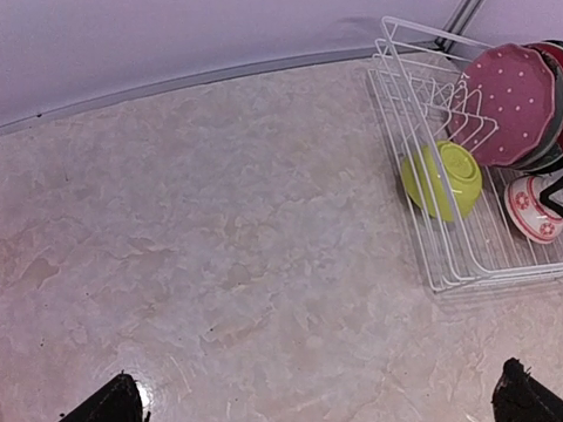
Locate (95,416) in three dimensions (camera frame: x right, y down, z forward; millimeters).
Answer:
(-41, 45, 77)

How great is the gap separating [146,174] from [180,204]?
56 mm

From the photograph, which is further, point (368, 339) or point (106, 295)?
point (368, 339)

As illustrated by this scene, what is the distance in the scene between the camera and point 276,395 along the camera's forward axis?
366mm

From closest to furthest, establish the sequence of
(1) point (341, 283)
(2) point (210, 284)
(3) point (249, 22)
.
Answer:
(2) point (210, 284), (1) point (341, 283), (3) point (249, 22)

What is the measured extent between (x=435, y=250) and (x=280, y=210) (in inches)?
7.94

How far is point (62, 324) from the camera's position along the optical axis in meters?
0.350

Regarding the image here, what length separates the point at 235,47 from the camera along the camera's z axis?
573 mm

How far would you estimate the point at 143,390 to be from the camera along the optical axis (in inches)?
13.38

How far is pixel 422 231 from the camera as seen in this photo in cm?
50.8

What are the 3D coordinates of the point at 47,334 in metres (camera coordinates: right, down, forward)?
(-0.223, 0.118, 0.340)

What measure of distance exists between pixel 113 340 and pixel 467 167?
44.8 cm

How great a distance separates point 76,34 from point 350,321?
450 millimetres

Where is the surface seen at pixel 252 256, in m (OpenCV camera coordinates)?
(-0.030, 0.048, 0.436)

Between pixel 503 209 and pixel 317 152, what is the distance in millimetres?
304

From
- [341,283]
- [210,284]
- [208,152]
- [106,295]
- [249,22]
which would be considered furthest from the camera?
[249,22]

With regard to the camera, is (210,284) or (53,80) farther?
(53,80)

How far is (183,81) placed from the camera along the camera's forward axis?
0.551 metres

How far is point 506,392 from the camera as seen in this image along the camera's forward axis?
0.085 m

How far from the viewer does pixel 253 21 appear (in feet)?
1.781

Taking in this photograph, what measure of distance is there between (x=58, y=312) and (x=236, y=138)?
294mm

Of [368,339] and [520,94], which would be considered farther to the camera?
[520,94]

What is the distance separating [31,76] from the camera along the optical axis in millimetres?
431
